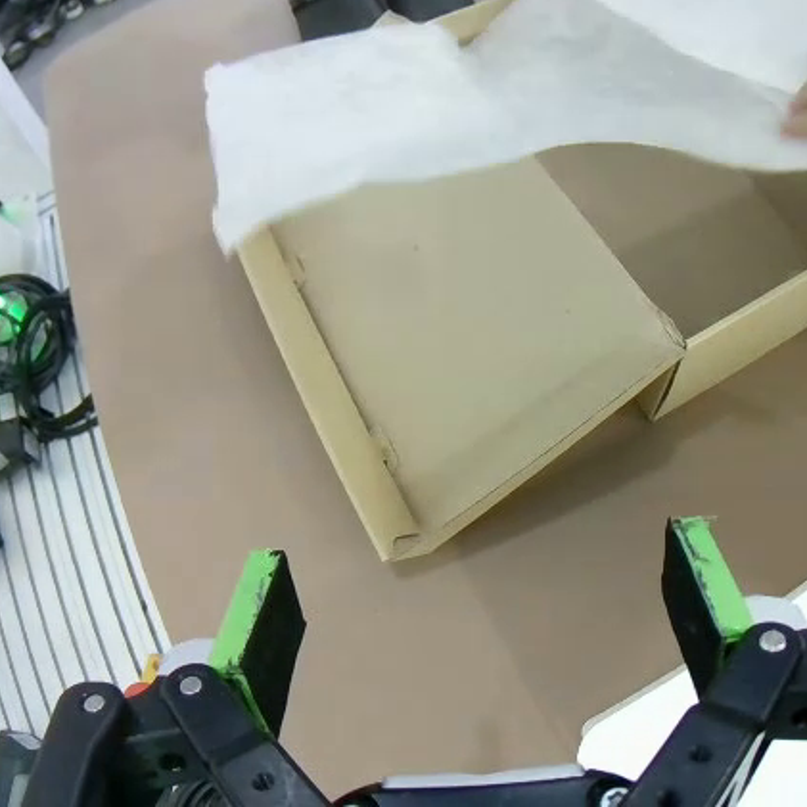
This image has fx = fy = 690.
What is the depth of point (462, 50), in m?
0.505
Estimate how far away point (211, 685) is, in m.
0.091
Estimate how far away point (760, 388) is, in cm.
48.1
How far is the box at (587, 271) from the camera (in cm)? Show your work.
Actual size ≈ 18.6 cm
Endpoints: (531, 158), (660, 415)
Apparent size = √((660 - 531)² + (415 - 158)²) = 288 px
Distance from the camera = focal length × actual size / apparent size = 690 × 18.6 / 288 = 44.6 cm
